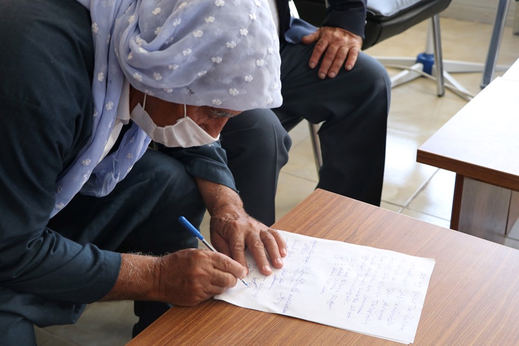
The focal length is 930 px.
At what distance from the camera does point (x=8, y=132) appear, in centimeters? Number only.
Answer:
119.7
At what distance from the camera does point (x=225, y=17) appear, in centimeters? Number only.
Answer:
121.4
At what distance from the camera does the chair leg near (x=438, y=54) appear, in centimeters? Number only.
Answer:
264.7
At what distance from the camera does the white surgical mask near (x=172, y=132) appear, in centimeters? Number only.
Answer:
133.5
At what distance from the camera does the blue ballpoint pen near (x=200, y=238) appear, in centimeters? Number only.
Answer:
131.2
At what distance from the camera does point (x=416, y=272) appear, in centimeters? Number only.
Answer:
127.1
